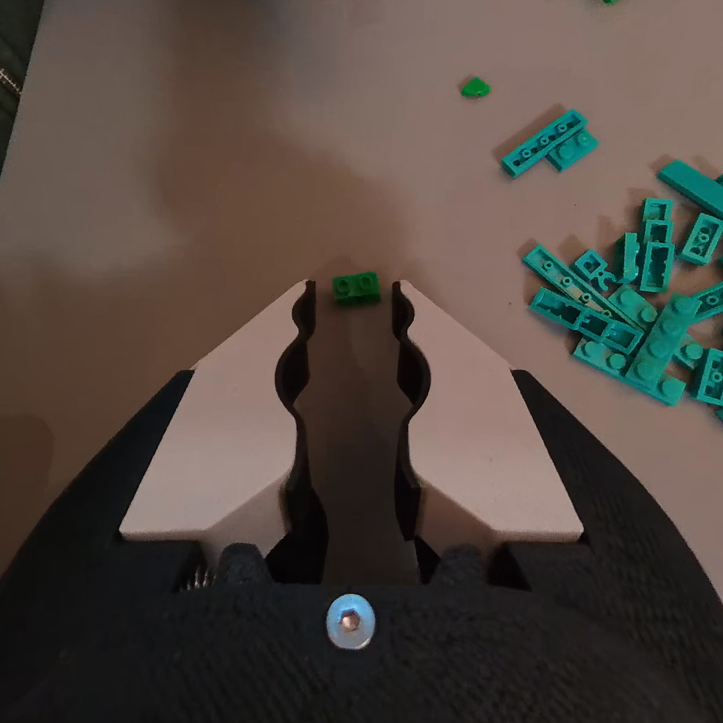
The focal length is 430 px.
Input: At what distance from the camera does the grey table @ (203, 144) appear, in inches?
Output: 7.0in
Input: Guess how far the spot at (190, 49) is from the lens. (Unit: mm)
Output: 186mm
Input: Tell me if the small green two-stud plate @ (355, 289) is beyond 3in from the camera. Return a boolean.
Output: True
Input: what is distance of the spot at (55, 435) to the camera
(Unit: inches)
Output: 6.6in
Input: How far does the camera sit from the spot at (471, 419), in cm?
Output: 8.4cm
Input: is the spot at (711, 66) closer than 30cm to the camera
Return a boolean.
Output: True
